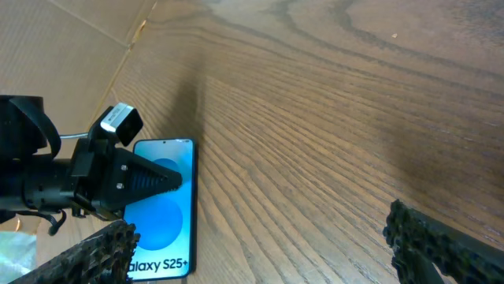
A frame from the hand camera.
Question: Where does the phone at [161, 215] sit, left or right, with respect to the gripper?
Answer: left

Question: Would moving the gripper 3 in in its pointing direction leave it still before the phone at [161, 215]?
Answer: yes

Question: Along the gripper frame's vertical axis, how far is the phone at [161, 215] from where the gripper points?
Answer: down: 4.8 in

